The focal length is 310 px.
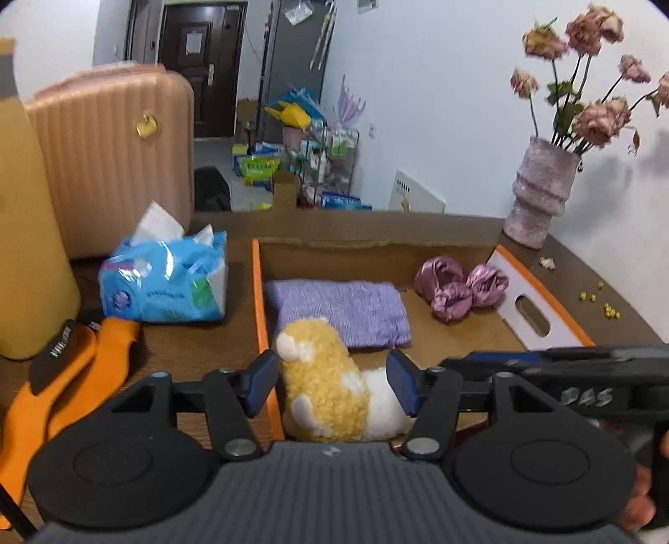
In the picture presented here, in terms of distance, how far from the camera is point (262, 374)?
0.367 feet

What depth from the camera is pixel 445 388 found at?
0.291ft

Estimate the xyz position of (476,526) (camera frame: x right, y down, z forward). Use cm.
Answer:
(2.3, 4.0, 3.5)

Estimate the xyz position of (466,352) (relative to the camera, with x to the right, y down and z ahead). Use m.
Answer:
(0.144, 0.079, 0.313)

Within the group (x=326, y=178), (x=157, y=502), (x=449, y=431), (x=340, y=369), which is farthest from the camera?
(x=326, y=178)

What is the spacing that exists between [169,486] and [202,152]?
3.90 meters

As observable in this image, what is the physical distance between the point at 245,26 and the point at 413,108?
335.7 centimetres

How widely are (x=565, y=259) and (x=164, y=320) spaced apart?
0.79 meters

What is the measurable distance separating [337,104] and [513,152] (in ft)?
5.62

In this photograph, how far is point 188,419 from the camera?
21.0 centimetres

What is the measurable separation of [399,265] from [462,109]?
3.260ft

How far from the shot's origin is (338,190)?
2029 millimetres

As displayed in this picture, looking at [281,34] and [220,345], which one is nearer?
[220,345]

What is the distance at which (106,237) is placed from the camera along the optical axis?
1.047 feet

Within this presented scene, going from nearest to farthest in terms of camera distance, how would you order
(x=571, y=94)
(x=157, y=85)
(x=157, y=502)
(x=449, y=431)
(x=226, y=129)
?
(x=157, y=502)
(x=449, y=431)
(x=157, y=85)
(x=571, y=94)
(x=226, y=129)

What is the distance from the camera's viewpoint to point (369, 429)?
0.619 feet

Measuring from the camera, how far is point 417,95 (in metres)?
1.25

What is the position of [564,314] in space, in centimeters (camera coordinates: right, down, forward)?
(26.2, 4.1, 28.2)

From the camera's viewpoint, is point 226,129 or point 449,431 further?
point 226,129

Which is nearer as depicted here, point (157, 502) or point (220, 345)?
point (157, 502)

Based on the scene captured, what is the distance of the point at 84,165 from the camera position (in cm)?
25.3

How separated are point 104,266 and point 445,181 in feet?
3.94

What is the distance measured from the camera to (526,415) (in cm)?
6.3
